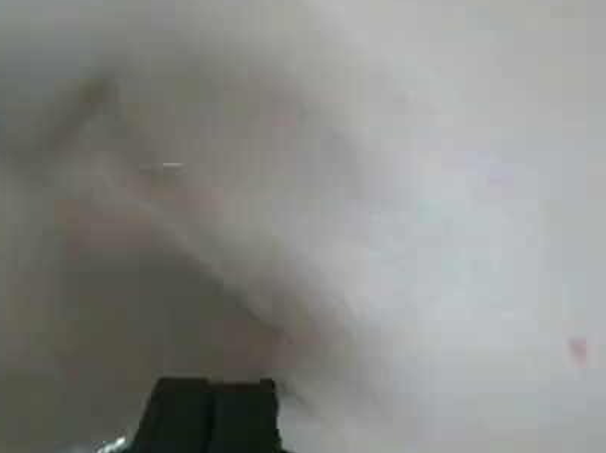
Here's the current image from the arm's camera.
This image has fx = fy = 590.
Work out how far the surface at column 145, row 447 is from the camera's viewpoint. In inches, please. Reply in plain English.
The range from the camera to the surface at column 145, row 447 is 4.3 in.
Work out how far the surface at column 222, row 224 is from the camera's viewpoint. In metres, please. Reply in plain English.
The surface at column 222, row 224 sits 0.162 m from the camera.
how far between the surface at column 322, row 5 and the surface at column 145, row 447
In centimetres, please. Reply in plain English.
The straight-line distance between the surface at column 322, row 5 and the surface at column 145, row 447 is 11.7 cm.
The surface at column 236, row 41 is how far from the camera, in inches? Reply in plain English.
Along the camera's viewing axis, the surface at column 236, row 41 is 6.1 in out.
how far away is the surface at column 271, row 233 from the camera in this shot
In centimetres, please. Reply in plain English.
Seen from the camera, the surface at column 271, row 233 lies at a depth of 16.4 cm.
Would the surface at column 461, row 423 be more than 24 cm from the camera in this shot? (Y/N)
N
